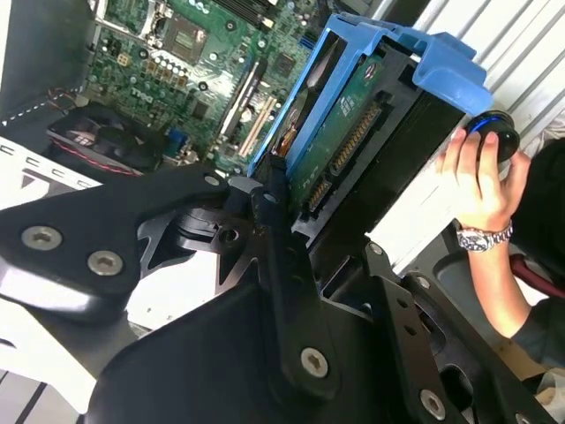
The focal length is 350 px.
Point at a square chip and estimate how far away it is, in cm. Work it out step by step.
Pixel: (185, 40)
Opposite edges: (168, 30), (202, 49)
Span in the image = √((202 − 168)² + (49 − 30)²) = 39 px
Real span ≈ 4.2 cm
Depth = focal length × real span / span in the image = 350 × 4.2 / 39 = 37.7 cm
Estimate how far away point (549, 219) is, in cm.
70.1
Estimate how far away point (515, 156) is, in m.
0.430
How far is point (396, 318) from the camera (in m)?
0.086
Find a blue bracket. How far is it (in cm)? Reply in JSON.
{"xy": [446, 72], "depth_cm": 9.4}
